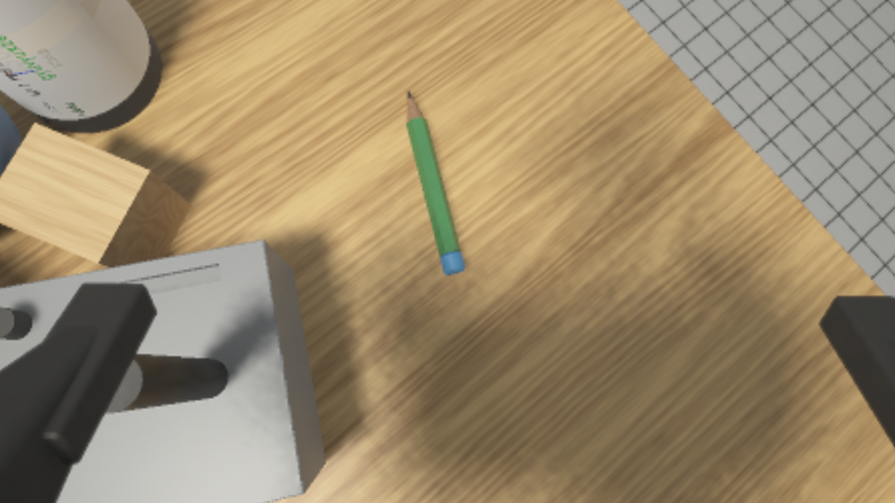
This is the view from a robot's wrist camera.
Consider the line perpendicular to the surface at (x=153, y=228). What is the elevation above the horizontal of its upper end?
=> 0°.
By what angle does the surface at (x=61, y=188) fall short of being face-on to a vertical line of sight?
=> 0°.
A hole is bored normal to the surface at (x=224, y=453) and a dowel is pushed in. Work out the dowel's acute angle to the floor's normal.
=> 0°.
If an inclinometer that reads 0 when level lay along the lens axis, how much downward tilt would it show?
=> 78°.
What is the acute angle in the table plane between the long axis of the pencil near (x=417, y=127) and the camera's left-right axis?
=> 76°.
